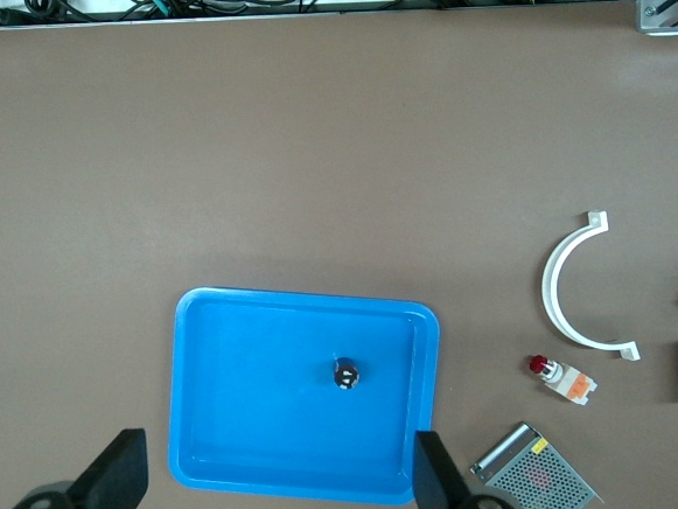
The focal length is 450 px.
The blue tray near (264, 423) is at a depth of 0.598 m.
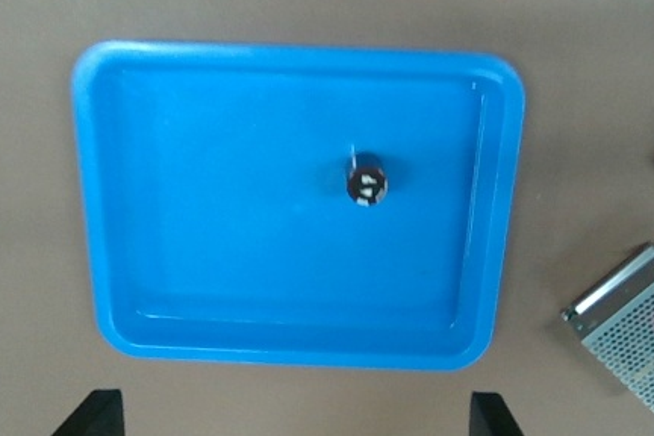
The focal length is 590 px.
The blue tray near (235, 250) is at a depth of 0.493 m.
